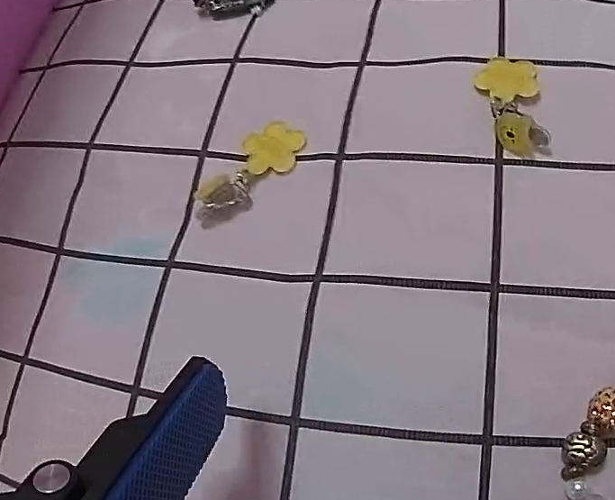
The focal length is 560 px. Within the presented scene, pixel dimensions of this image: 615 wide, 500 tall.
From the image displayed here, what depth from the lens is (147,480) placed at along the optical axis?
87mm

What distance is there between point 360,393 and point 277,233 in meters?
0.05

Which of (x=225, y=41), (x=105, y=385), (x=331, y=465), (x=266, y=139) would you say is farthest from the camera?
(x=225, y=41)

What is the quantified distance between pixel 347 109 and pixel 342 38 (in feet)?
0.11

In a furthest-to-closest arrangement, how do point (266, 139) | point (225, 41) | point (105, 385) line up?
point (225, 41) → point (266, 139) → point (105, 385)

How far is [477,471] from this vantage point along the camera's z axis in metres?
0.12

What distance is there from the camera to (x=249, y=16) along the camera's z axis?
0.666 ft

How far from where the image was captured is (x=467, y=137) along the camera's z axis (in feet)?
0.51

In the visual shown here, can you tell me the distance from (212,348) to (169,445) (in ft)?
0.17

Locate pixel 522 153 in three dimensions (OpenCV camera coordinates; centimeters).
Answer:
(6.2, -2.8, 14.9)

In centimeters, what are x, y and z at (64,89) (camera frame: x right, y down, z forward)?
(-10.4, -6.2, 20.8)

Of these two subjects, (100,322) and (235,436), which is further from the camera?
(100,322)

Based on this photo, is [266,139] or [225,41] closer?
[266,139]

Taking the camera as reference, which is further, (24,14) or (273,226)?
(24,14)

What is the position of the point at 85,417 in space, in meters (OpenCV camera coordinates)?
(-0.068, 0.049, 0.150)

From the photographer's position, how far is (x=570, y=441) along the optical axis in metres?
0.11

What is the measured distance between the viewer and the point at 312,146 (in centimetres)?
16.9

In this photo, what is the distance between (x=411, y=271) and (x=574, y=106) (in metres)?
0.07

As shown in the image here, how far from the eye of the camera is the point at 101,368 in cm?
15.5

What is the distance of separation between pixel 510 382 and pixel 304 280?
0.199 ft

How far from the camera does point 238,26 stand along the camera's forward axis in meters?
0.20

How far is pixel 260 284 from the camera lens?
6.08 inches

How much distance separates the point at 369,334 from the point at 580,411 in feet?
0.18
